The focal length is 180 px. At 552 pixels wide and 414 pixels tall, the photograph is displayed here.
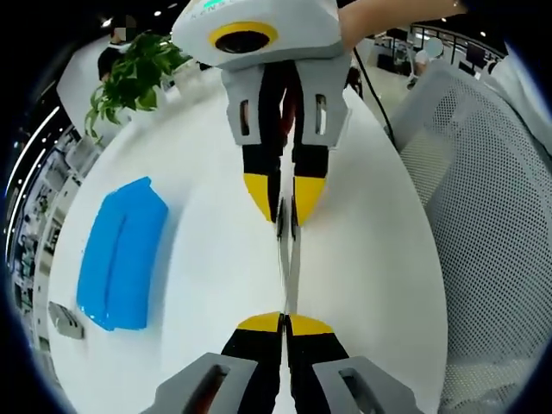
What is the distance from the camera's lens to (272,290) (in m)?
0.137

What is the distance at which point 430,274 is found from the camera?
0.394 feet

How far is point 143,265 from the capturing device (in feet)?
0.476

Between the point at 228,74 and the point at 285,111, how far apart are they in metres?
0.059

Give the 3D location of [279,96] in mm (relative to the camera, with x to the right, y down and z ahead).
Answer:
(-5, -96, 111)

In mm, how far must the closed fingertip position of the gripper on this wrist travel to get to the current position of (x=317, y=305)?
23

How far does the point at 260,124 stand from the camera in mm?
108

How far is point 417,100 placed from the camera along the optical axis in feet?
0.517

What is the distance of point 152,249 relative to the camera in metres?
0.162

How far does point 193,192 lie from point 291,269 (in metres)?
0.153

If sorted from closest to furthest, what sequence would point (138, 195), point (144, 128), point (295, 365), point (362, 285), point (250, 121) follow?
point (295, 365), point (250, 121), point (362, 285), point (138, 195), point (144, 128)

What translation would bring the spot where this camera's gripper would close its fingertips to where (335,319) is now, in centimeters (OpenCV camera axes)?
(3.3, 1.2, 0.4)

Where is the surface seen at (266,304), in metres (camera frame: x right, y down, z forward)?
(-0.016, 0.062, 0.132)

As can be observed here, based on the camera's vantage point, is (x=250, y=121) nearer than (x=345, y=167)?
Yes

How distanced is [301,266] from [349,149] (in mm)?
156

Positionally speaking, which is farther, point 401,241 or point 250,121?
point 401,241

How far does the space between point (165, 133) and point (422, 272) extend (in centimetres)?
54.1

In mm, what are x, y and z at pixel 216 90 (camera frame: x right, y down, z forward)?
(-232, -444, 447)

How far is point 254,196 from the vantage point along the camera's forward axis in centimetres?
13.9

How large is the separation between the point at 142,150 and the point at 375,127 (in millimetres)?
505

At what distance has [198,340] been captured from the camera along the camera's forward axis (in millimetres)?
120

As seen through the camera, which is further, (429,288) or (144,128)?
(144,128)

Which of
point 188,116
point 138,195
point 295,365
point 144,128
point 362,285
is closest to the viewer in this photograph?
point 295,365

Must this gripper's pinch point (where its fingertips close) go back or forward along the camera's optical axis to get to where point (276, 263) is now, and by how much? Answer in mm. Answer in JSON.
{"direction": "forward", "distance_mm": 32}

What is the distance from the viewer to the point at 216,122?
29.5cm

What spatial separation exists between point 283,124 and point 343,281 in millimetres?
136

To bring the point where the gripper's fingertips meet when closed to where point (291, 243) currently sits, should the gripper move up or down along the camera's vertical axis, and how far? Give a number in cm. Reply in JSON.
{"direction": "up", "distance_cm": 4.2}
